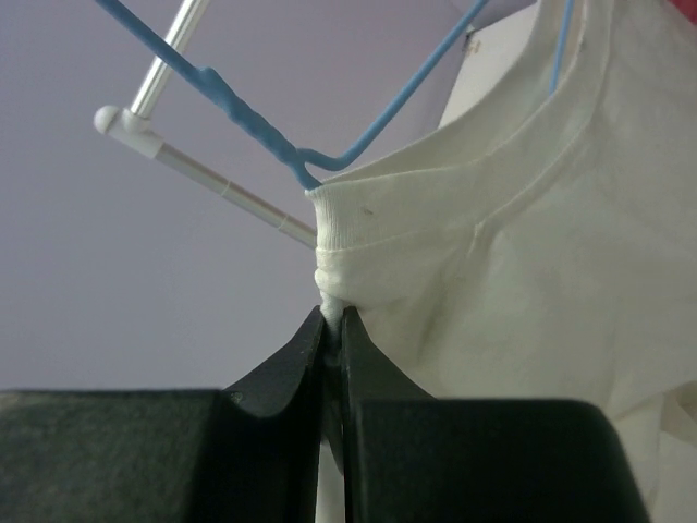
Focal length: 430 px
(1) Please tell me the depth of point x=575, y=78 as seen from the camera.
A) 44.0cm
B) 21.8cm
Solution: B
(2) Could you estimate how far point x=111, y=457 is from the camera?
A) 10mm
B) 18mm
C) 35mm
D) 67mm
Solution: C
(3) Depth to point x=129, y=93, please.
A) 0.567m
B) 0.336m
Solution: A
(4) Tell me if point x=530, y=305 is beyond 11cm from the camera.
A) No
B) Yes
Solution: B
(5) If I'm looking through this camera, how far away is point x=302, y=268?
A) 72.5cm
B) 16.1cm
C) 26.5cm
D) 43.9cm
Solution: A
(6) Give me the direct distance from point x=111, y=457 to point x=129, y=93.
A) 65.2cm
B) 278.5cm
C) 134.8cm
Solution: A
